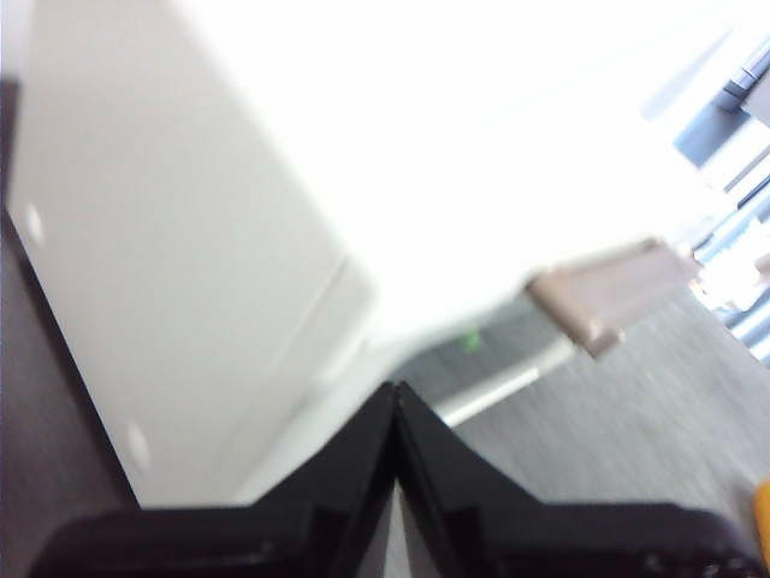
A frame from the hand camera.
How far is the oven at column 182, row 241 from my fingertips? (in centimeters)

9.1

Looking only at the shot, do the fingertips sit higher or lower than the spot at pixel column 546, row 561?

higher

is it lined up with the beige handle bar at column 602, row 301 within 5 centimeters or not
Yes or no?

no

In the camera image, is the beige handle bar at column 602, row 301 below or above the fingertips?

above

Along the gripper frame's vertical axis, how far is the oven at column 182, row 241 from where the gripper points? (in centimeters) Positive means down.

-2.6

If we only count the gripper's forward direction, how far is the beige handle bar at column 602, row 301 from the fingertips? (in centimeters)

7.1

